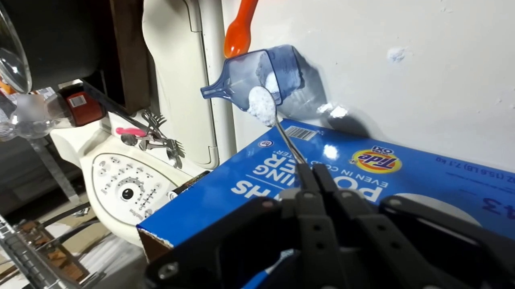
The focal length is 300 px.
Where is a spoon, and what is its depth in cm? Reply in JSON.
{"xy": [236, 45], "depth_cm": 40.2}
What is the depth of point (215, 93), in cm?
38.6
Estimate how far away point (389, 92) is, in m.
0.320
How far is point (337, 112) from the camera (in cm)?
36.9
